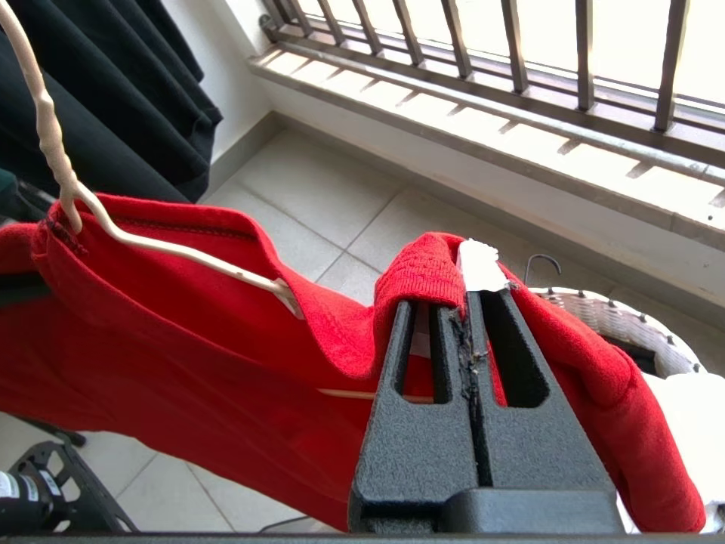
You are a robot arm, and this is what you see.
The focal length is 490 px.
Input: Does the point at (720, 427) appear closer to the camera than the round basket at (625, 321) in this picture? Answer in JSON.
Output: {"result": true}
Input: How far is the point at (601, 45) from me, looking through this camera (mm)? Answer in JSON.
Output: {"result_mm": 705}
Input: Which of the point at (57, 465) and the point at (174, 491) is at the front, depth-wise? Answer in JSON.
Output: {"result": "point at (57, 465)"}
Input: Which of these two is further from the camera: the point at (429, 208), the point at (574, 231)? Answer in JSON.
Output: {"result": "point at (429, 208)"}
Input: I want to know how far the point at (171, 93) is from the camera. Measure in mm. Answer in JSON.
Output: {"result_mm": 680}
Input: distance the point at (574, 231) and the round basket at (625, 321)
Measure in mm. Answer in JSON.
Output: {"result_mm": 378}
